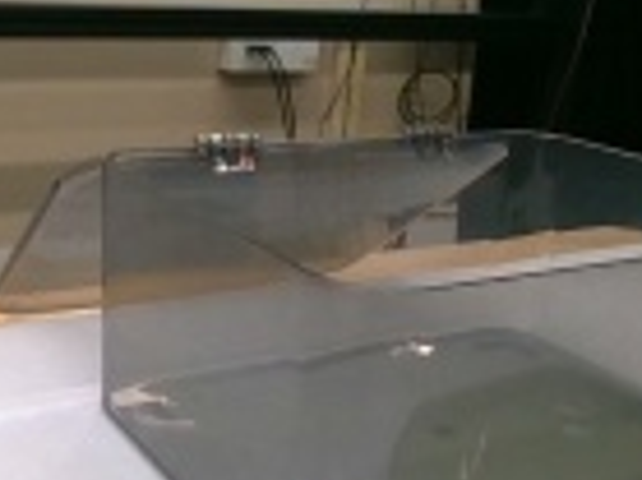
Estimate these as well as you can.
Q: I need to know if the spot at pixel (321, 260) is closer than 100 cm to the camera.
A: Yep.
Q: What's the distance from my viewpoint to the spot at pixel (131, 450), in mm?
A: 351 mm.
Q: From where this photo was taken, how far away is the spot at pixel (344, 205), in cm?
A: 44.0 cm.
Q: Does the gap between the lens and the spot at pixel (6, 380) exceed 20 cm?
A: Yep.
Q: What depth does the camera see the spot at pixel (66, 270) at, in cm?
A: 44.3 cm.
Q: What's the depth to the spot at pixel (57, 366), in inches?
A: 16.2 in.
